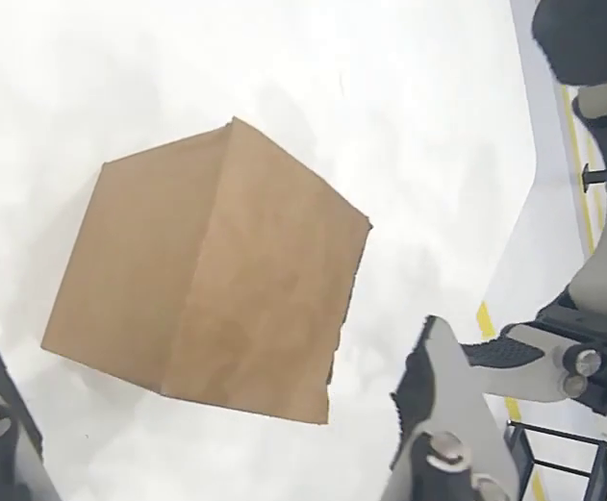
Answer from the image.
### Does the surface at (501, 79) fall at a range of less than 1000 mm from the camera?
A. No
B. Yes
B

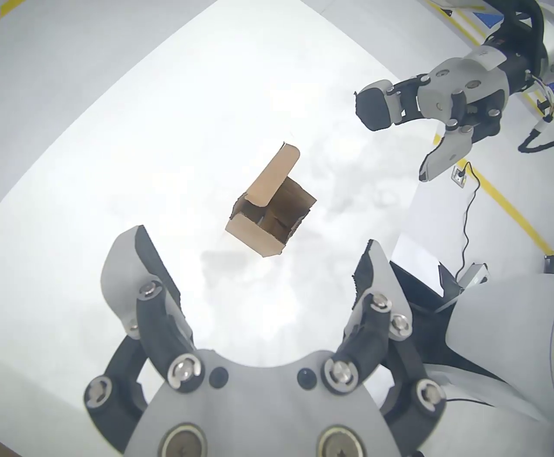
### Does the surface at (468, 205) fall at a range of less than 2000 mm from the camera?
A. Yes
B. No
A

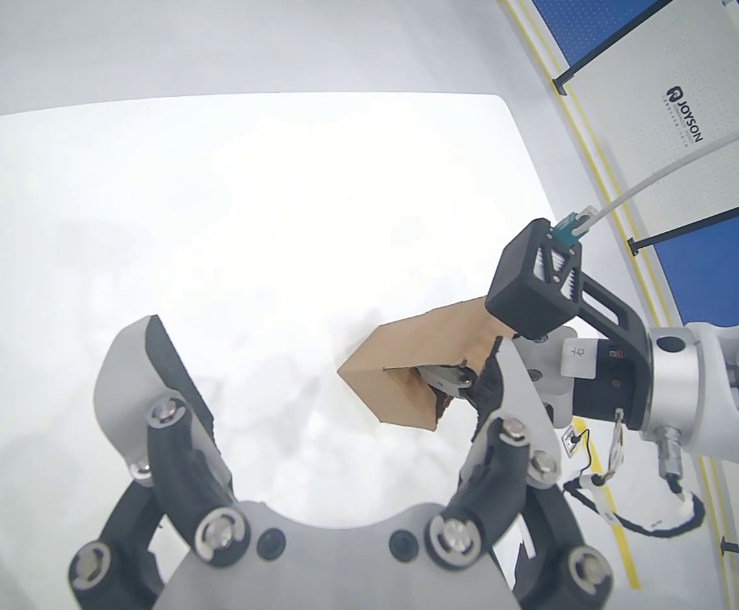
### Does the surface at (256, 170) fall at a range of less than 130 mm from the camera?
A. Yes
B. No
B

